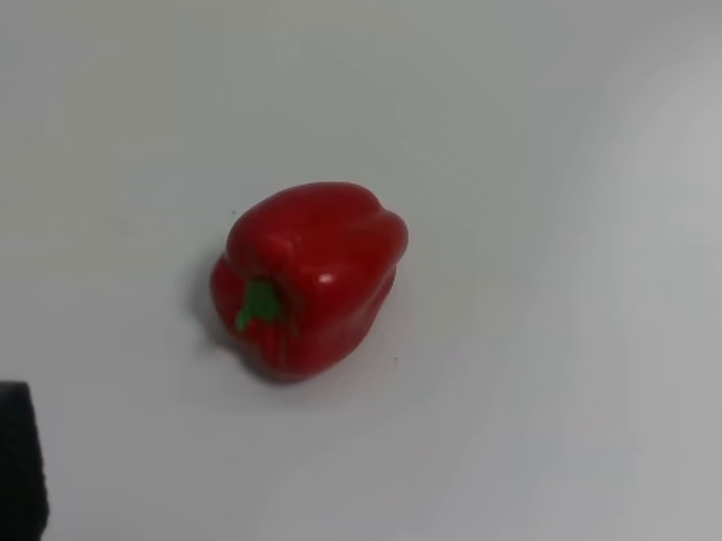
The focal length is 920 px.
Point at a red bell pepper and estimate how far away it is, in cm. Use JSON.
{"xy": [305, 272], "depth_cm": 36.7}
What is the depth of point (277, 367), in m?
0.389
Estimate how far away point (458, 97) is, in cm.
53.9
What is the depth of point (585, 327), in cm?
43.8
